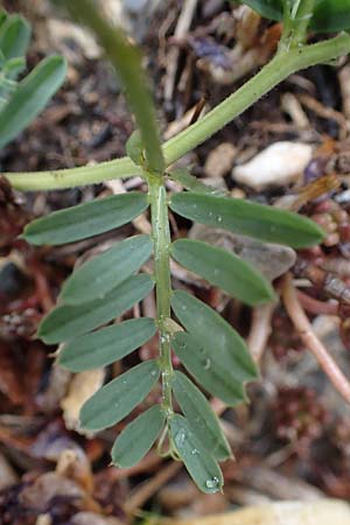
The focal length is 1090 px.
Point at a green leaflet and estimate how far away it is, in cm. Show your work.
Pixel: (249, 218)
Edges: (172, 201), (323, 237)
Size in the image = √((323 − 172)² + (237 − 201)²) = 155 px
Physical size ≈ 1.4 cm
Depth = focal length × physical size ÷ size in the image = 1090 × 1.4 ÷ 155 = 9.8 cm
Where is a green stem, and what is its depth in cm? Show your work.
Pixel: (161, 280)
Edges: (156, 177), (168, 415)
Size in the image = √((168 − 156)² + (415 − 177)²) = 238 px
Physical size ≈ 2.3 cm
Depth = focal length × physical size ÷ size in the image = 1090 × 2.3 ÷ 238 = 10.5 cm
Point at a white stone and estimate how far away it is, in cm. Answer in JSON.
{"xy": [274, 166], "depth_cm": 12.8}
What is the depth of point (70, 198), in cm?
13.3
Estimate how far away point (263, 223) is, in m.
0.10
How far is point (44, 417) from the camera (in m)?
0.14
